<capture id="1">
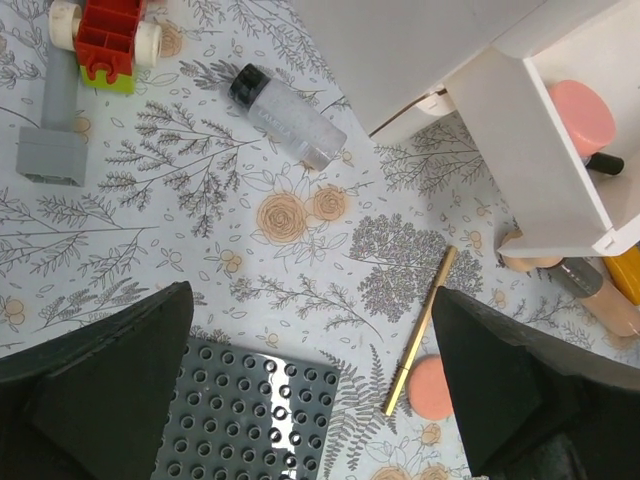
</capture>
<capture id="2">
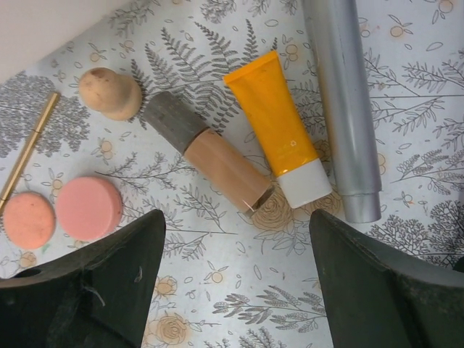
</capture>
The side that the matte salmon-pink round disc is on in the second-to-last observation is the right.
